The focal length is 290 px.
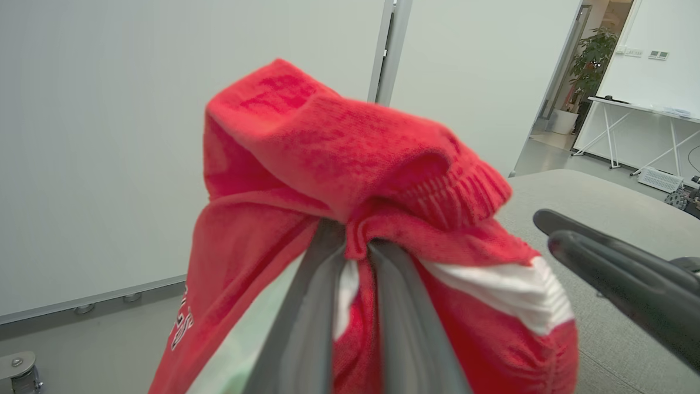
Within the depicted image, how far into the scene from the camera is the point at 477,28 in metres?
0.934

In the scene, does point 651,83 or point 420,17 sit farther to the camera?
point 651,83

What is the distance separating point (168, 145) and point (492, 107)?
114.7 centimetres

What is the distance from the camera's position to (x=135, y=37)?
0.483m

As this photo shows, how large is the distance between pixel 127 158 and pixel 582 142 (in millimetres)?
4284

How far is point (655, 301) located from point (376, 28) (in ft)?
2.600

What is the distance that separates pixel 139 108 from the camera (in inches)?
21.04

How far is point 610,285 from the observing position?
0.368ft

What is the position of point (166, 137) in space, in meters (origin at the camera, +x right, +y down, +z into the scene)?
(-0.379, -0.123, 0.581)

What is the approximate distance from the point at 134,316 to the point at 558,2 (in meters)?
1.804

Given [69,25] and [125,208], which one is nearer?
[69,25]

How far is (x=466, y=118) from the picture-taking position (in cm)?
109.7

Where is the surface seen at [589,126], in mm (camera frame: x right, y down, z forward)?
(2827, -832, 3273)

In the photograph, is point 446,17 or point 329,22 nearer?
point 329,22

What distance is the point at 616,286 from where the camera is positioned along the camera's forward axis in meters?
0.111

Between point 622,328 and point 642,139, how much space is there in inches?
146.06

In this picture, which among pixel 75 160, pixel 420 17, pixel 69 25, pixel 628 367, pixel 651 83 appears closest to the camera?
pixel 628 367

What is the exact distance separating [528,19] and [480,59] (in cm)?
29.0

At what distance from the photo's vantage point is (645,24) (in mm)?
2727

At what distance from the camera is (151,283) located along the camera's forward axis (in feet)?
2.277

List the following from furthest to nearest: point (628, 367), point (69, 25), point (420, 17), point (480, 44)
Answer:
point (480, 44) → point (420, 17) → point (69, 25) → point (628, 367)

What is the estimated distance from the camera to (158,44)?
1.654ft

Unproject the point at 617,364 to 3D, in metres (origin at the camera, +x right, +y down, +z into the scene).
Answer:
(0.348, 0.218, 0.340)
